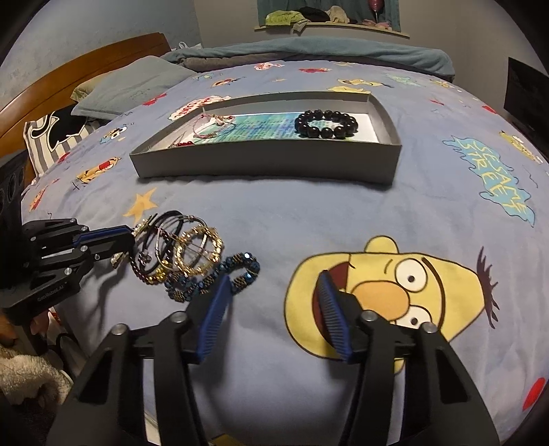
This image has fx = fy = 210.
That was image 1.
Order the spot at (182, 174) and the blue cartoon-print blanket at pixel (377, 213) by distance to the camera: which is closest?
The blue cartoon-print blanket at pixel (377, 213).
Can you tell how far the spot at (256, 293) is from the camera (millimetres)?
125 millimeters.
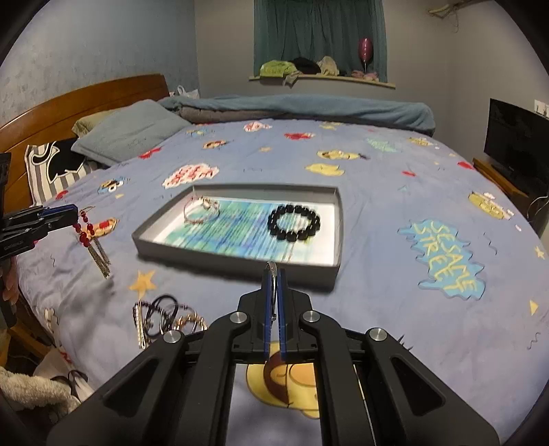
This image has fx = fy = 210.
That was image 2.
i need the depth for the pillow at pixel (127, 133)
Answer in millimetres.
829 millimeters.
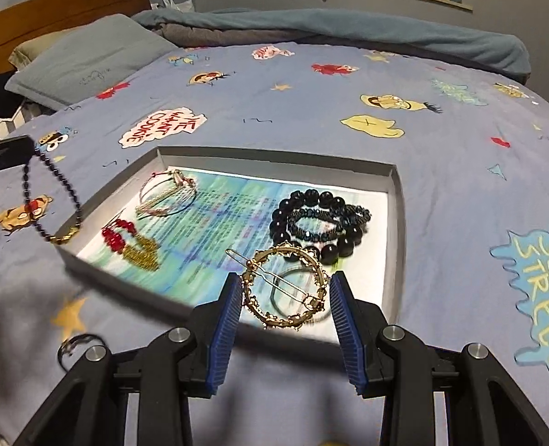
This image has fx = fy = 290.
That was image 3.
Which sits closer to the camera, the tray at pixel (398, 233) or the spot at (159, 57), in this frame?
The tray at pixel (398, 233).
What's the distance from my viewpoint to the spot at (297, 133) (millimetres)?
397 millimeters.
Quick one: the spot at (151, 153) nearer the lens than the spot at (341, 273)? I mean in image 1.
No.
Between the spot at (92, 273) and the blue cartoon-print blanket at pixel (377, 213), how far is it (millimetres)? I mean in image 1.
274 millimeters.
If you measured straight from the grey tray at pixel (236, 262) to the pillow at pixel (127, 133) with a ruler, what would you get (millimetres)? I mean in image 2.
1056 millimeters.
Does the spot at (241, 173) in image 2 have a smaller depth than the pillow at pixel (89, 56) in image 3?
Yes.
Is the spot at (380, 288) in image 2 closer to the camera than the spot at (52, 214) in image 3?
Yes.
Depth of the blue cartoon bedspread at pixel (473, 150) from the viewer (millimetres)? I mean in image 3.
335 millimeters.
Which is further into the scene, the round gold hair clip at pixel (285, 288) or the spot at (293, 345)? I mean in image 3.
The round gold hair clip at pixel (285, 288).
